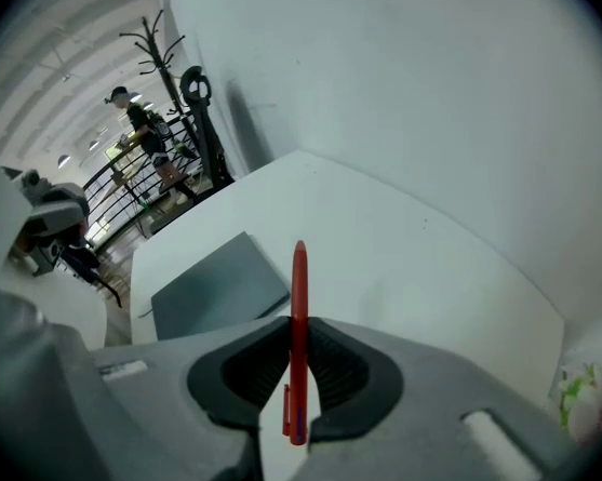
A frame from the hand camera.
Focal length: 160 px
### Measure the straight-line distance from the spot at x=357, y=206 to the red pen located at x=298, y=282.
The distance from the spot at x=357, y=206 to the red pen located at x=298, y=282 is 23.8cm.

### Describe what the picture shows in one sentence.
A gripper holds a red pen above a white table with a dark grey flat rectangular object on it, while a person in a cap stands near a railing in the background.

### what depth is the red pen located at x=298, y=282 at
The photo places the red pen located at x=298, y=282 at a depth of 12.4cm.

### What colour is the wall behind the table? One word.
White

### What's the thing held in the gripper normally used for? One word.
Writing

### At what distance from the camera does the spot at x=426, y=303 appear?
In this image, the depth of the spot at x=426, y=303 is roughly 18.5cm.

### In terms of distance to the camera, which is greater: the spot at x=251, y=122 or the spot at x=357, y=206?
In this photo, of the spot at x=251, y=122 and the spot at x=357, y=206, the more distant one is the spot at x=251, y=122.

